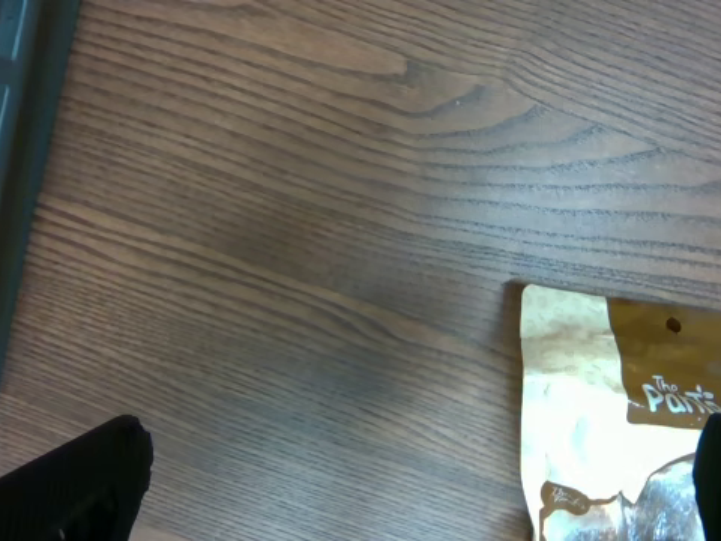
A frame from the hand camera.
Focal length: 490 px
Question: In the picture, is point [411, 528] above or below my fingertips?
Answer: below

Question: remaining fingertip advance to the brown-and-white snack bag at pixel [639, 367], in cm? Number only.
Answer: 12.6

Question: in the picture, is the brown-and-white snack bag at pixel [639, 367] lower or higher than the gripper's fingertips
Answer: higher

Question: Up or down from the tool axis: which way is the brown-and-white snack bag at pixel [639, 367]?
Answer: down

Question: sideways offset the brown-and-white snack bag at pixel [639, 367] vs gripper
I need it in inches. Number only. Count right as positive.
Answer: +4.5

